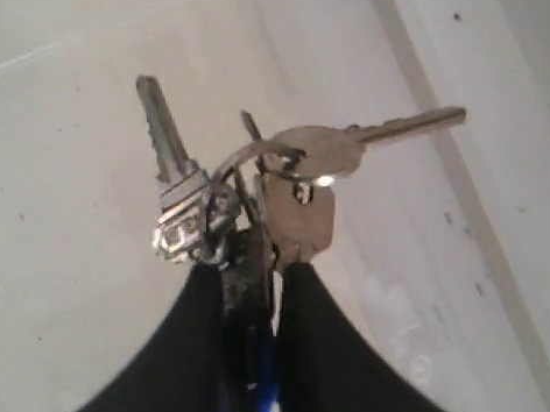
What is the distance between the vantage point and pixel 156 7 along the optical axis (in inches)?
8.69

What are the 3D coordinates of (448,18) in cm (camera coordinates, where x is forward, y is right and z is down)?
(23.9, 7.3, -7.9)

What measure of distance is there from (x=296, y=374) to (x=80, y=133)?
15.6 cm

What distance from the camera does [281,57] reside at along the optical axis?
230 mm

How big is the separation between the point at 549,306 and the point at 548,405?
40mm

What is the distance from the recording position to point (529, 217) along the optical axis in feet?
0.81

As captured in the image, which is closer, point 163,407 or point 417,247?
point 163,407

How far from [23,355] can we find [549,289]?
20.9 cm

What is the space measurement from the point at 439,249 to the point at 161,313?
0.12 m

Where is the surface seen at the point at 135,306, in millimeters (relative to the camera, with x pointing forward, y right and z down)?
(222, -53, 38)

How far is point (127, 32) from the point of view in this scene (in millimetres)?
219

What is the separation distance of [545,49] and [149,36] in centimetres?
16.7

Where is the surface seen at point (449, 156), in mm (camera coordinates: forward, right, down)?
(241, 72, -21)

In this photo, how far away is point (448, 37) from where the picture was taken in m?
0.24

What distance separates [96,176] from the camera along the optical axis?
218mm

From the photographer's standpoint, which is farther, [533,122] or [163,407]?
[533,122]

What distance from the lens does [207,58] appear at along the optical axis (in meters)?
0.23

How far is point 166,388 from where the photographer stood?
75 millimetres

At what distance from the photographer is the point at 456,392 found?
24.4 cm

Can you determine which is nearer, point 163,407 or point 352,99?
point 163,407

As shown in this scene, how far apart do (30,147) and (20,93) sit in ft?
0.07
